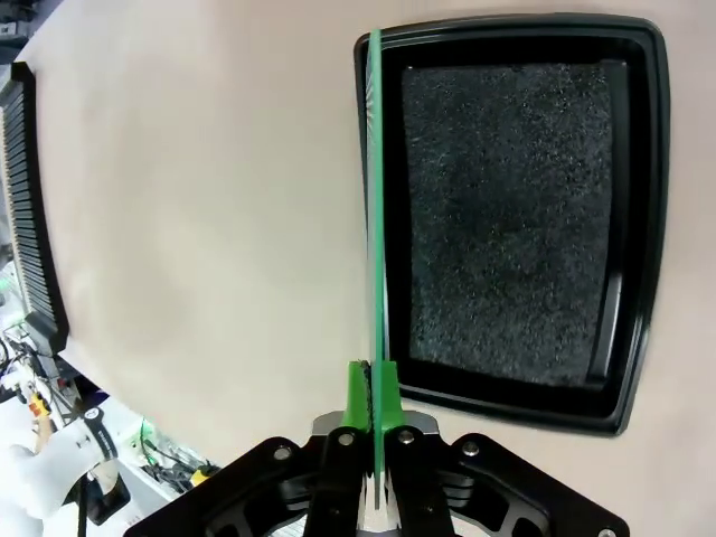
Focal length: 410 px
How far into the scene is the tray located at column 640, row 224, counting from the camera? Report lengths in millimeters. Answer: 140 millimeters
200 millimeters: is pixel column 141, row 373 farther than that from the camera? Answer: yes
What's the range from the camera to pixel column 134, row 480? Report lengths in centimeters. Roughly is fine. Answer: 92 centimeters
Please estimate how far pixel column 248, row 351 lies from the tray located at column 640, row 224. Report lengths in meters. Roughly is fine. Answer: 0.28 meters
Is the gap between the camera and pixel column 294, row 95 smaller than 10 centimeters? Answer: no
